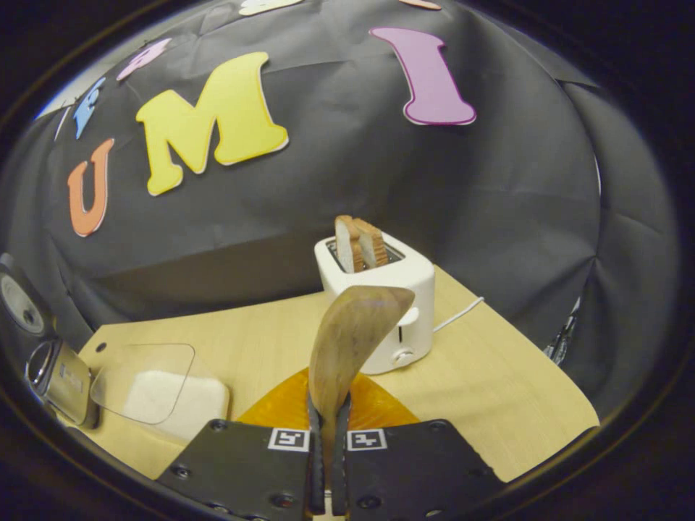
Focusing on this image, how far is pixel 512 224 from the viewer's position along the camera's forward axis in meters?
0.45

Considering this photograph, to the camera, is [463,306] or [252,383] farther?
[463,306]

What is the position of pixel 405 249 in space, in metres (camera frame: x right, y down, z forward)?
(0.077, -0.018, 0.309)

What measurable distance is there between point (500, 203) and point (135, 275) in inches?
36.86

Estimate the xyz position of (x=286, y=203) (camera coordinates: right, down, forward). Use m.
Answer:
(-0.108, -0.120, 0.415)

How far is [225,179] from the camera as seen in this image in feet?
1.27

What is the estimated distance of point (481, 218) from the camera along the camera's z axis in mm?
467

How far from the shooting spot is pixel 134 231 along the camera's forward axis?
41.5 cm

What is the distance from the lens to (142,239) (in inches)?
16.70

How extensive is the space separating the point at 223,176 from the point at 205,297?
34.1 cm

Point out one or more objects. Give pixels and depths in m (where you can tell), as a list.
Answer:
- rice cooker (56,373)
- wooden table (503,405): 0.188 m
- wooden spoon (350,340)
- white toaster (418,282): 0.245 m

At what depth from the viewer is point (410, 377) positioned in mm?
273

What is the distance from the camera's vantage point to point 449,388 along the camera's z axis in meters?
0.24

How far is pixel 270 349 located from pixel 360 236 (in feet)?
0.86

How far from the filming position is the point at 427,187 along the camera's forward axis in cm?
43.0

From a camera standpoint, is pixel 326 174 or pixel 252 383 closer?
pixel 252 383

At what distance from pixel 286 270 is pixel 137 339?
497mm

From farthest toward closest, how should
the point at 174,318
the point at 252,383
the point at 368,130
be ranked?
the point at 174,318 → the point at 368,130 → the point at 252,383
